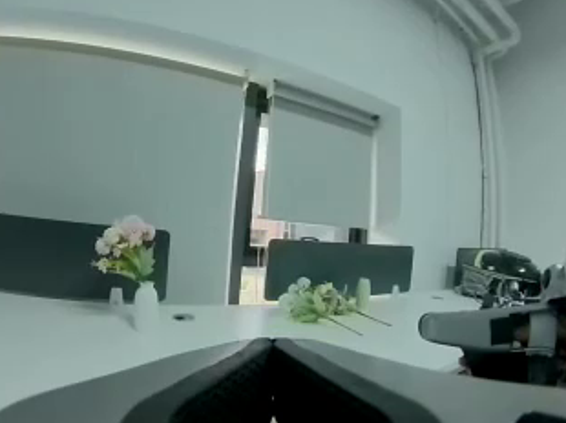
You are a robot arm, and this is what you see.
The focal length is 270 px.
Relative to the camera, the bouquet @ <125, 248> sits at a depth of 0.609 meters.
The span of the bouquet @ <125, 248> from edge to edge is 0.138 meters.
